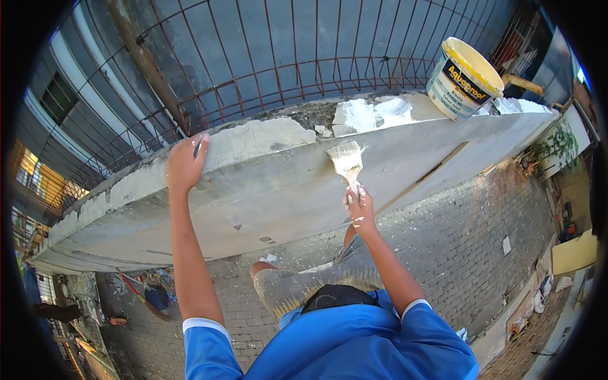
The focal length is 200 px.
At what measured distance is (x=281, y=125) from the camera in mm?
408

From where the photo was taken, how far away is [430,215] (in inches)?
81.87

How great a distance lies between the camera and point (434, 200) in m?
2.174

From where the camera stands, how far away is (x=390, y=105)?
16.79 inches

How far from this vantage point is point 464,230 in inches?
76.81

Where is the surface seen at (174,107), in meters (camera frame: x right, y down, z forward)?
(-0.512, -0.318, 0.569)

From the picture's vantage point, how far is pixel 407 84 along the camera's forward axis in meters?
0.769

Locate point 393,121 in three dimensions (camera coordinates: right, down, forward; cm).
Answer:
(20.8, -16.7, 41.8)

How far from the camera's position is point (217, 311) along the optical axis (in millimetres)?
264

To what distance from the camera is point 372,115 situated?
0.423 meters

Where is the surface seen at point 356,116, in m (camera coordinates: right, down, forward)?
(0.116, -0.174, 0.427)

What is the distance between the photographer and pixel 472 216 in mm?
2006

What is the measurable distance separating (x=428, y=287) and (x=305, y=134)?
233.3 centimetres
